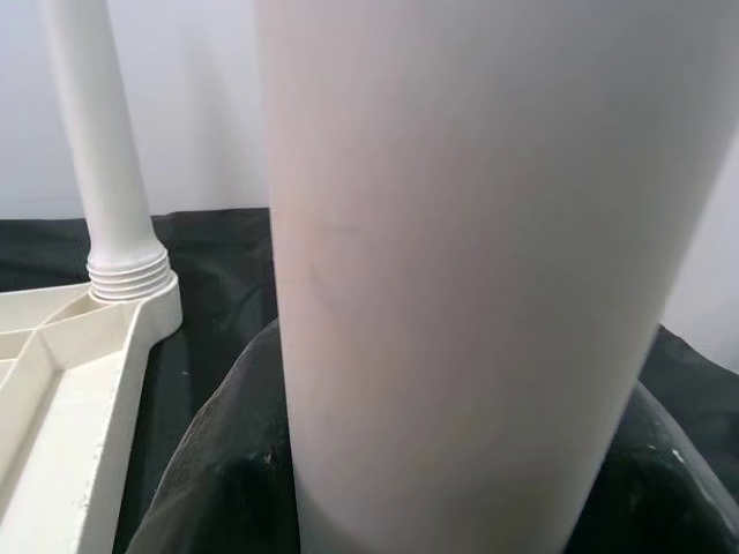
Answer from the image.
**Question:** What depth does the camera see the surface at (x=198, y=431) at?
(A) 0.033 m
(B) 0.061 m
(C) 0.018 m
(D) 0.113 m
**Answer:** B

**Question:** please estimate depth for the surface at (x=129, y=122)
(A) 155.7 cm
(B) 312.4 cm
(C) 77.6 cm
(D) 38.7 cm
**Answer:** D

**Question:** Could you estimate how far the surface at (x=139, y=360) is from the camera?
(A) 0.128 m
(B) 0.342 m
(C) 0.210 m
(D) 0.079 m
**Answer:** B

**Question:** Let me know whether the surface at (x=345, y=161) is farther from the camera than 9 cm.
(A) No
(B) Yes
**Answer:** A

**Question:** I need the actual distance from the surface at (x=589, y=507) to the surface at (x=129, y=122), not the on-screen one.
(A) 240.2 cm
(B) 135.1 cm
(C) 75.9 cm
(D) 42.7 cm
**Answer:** D

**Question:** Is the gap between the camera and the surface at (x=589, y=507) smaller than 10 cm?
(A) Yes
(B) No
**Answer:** A

